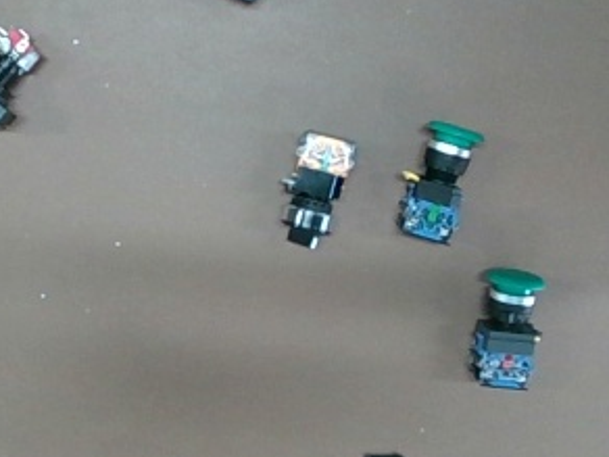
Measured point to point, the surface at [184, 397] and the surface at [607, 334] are 301 millimeters apart.
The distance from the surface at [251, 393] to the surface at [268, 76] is 227 millimeters.
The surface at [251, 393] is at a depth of 589 millimeters.
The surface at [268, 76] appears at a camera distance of 558 millimeters.
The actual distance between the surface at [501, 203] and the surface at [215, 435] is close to 261 millimeters.
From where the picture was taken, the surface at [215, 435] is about 592 millimeters away.
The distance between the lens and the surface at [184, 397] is 586 millimeters.
